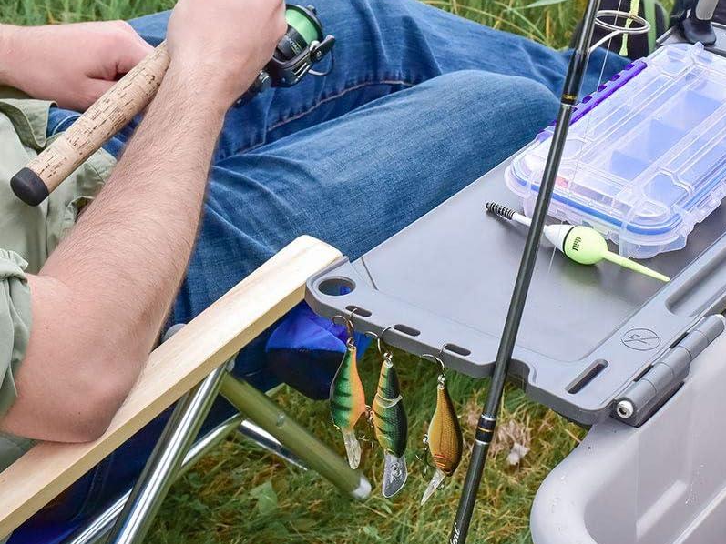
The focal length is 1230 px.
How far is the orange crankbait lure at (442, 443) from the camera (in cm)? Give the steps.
Opposite edges: (442, 364), (433, 495)
True size ≈ 12.4 cm
Apparent size = √((442 − 433)² + (495 − 364)²) = 131 px
Distance = focal length × true size / apparent size = 1230 × 12.4 / 131 = 116.4 cm
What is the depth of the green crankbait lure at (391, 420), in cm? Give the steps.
Opposite edges: (378, 342), (397, 494)
True size ≈ 15.1 cm
Apparent size = √((397 − 378)² + (494 − 342)²) = 153 px
Distance = focal length × true size / apparent size = 1230 × 15.1 / 153 = 121.4 cm
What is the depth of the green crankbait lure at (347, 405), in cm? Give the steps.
Opposite edges: (348, 325), (354, 469)
True size ≈ 14.4 cm
Apparent size = √((354 − 348)² + (469 − 325)²) = 144 px
Distance = focal length × true size / apparent size = 1230 × 14.4 / 144 = 123.0 cm
